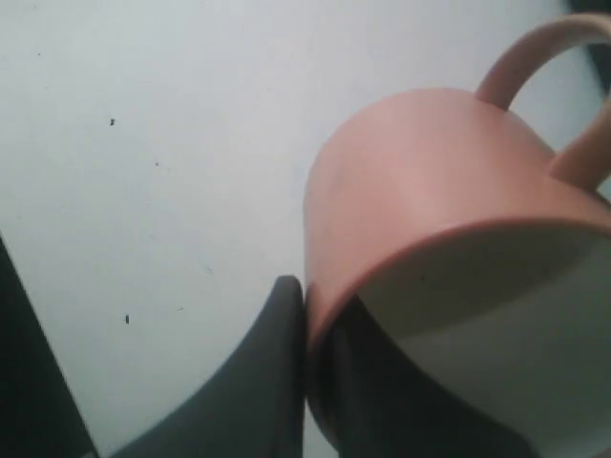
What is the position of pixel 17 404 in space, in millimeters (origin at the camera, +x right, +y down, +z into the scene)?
(-151, 102, 250)

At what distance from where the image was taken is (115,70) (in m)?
0.239

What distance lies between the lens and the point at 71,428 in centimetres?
24.9

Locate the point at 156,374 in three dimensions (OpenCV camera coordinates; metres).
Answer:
(-0.076, 0.084, 0.244)

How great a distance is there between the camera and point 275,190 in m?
0.236

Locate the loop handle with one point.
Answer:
[535, 49]

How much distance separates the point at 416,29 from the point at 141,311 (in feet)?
0.644

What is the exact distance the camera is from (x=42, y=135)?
0.800 feet

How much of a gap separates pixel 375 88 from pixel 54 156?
166 mm

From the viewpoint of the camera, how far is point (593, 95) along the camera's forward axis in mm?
224

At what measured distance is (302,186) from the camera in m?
0.235

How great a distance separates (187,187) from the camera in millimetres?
239

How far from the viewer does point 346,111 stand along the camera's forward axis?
0.231 m

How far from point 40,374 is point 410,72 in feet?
0.802

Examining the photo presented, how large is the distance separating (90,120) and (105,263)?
0.241 feet
